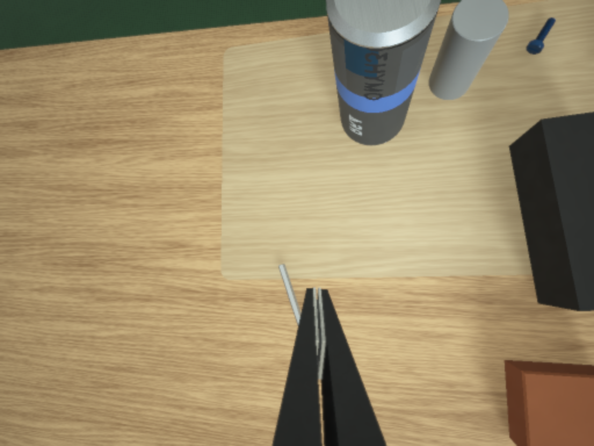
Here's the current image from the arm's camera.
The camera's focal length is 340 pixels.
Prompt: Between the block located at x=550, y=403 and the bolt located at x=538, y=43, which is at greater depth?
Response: the bolt

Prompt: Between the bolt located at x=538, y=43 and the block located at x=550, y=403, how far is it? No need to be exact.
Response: ~10 in

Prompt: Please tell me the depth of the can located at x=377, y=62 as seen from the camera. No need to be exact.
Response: ~7 in

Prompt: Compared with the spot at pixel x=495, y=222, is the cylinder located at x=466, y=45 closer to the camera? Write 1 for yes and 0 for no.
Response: 1

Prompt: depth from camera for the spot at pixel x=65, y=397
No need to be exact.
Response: ~12 in

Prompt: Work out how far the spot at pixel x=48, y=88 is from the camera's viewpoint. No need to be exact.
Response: ~14 in

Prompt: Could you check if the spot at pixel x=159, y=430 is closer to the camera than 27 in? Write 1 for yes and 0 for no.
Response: 1

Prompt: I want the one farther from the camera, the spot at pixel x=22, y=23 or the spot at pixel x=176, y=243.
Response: the spot at pixel x=22, y=23

